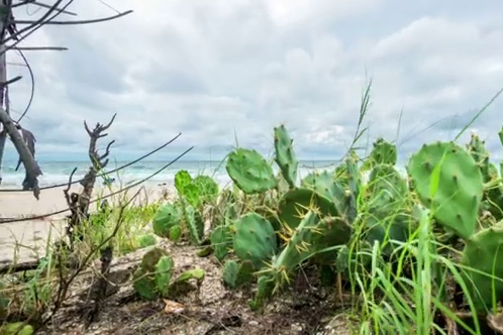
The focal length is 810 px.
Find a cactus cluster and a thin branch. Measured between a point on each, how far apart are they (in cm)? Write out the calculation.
Cactus cluster: at (160, 275), depth ≈ 300.6 cm
Thin branch: at (77, 22), depth ≈ 255.6 cm
Difference across the image ≈ 88.8 cm
Depth difference = 300.6 - 255.6 = 45.0 cm
Straight-line distance = √(difference across the image² + depth difference²) = √(88.8² + 45.0²) = 99.6 cm
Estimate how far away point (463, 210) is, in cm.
244.0
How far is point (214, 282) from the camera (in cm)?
322.2
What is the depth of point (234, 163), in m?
3.457
